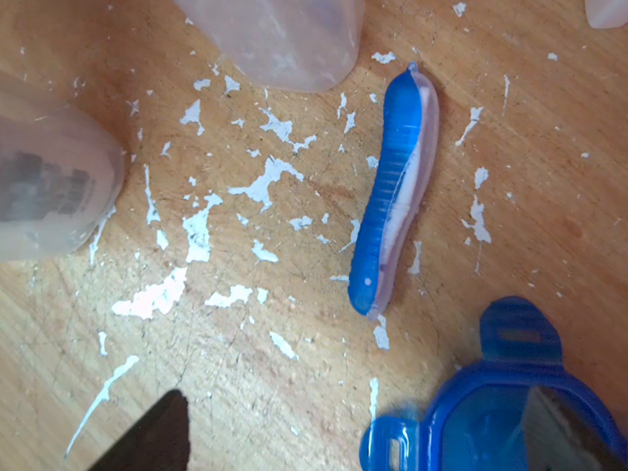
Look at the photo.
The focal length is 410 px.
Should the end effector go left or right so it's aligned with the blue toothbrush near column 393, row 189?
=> Right
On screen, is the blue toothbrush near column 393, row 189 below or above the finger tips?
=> Above
